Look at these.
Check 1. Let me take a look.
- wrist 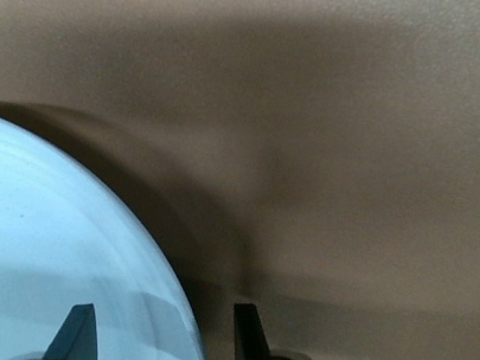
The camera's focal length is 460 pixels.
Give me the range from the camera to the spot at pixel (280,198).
Approximately 156 millimeters

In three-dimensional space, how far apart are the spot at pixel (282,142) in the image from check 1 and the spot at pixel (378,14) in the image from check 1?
Approximately 47 millimeters

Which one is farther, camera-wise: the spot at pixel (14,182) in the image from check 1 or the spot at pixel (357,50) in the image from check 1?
The spot at pixel (14,182) in the image from check 1

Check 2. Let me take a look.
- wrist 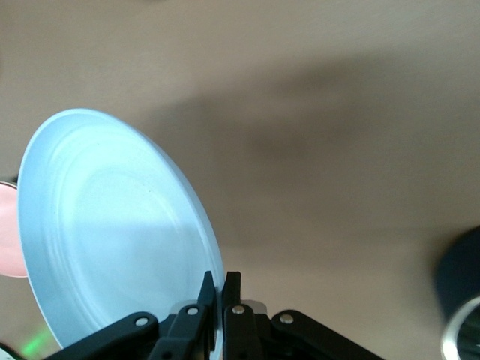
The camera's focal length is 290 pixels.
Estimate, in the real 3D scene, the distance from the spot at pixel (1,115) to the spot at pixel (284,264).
Approximately 521 millimeters

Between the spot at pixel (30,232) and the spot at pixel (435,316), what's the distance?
Approximately 443 millimeters

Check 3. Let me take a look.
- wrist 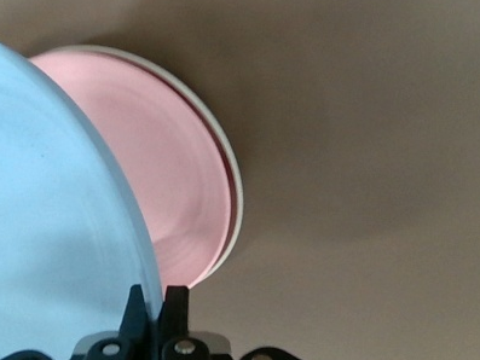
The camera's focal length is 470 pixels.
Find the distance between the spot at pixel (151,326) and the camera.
Approximately 142 millimeters

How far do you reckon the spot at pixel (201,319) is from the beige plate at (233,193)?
Approximately 150 millimeters

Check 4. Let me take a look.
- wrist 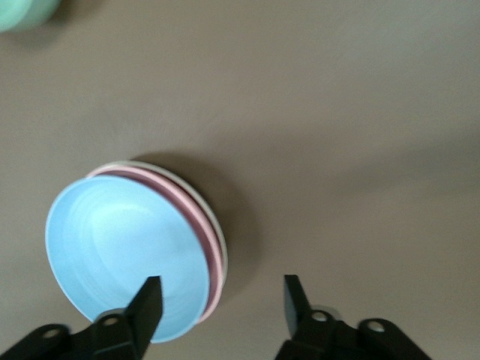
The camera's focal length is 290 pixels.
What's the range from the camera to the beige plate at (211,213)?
Approximately 302 millimeters

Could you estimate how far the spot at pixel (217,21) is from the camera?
Approximately 262 millimeters

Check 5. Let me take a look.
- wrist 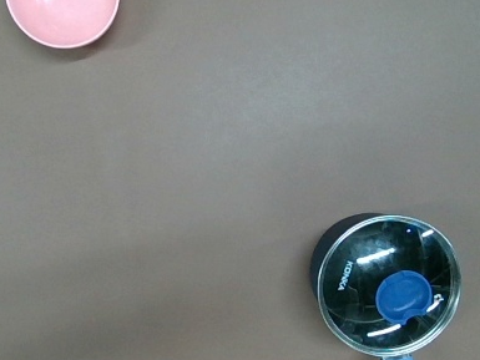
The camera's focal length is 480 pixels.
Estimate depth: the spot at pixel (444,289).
Approximately 592 millimeters

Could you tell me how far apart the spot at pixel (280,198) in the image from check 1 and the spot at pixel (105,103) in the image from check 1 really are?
Approximately 68 millimeters

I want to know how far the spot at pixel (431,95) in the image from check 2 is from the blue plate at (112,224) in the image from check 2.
Approximately 296 millimeters

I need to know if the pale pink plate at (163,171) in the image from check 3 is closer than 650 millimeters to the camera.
Yes

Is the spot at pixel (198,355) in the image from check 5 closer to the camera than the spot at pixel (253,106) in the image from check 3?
No

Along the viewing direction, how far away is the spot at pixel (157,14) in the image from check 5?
Approximately 636 millimeters

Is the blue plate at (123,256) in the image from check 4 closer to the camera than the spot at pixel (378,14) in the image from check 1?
No

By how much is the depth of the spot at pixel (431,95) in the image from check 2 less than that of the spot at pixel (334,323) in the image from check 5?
317 millimeters

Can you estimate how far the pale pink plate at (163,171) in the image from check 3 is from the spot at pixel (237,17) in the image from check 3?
Approximately 109 millimeters

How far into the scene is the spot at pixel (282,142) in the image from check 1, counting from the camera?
Approximately 150 millimeters

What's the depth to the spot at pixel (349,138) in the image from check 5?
Approximately 654 millimeters

